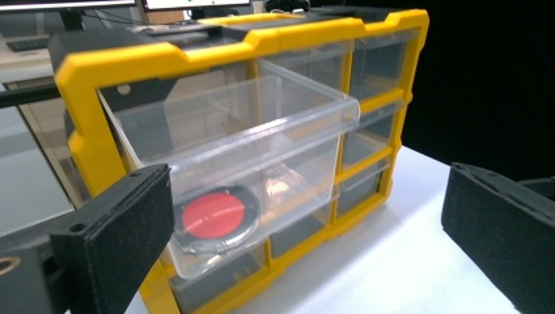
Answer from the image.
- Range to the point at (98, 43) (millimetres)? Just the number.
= 197
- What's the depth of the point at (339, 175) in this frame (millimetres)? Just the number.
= 392
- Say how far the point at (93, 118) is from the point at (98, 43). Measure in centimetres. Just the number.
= 6.2
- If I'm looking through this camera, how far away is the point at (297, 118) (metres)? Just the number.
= 0.139
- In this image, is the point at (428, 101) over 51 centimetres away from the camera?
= yes
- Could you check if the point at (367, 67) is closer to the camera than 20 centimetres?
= no
